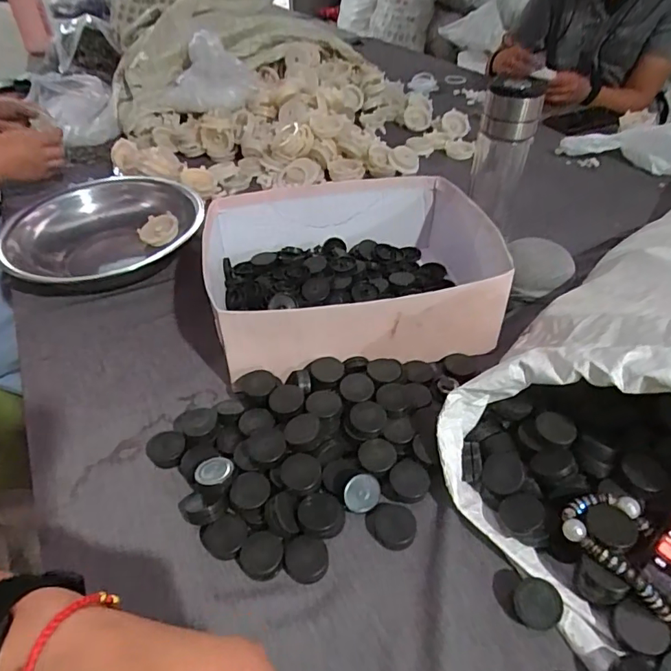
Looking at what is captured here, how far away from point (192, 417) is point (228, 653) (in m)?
0.291

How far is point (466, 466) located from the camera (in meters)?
0.416

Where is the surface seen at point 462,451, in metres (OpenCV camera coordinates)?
(0.108, 0.099, 0.418)

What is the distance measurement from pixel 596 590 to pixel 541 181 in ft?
2.410

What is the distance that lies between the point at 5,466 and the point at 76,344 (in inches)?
27.64

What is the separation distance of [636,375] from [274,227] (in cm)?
44.6

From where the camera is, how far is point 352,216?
0.647 meters

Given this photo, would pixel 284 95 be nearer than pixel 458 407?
No

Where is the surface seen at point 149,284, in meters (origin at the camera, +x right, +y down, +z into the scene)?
(-0.244, -0.067, 0.648)

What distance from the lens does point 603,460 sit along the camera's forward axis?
15.47 inches

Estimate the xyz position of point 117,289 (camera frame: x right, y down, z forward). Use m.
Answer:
(-0.280, -0.059, 0.632)

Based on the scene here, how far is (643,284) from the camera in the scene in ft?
1.623

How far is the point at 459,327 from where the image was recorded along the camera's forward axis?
1.665 ft

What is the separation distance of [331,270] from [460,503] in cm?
31.6

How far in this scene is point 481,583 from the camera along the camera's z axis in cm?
36.3

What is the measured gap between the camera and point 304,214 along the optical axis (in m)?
0.632

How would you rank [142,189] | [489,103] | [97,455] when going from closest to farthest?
[97,455]
[489,103]
[142,189]

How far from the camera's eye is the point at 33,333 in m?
0.575

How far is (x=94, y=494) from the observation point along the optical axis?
427 mm

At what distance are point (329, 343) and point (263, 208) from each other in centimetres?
23.6

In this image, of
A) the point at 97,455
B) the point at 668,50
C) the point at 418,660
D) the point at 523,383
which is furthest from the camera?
the point at 668,50

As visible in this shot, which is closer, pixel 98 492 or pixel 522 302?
pixel 98 492

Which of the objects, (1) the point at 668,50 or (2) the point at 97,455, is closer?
(2) the point at 97,455
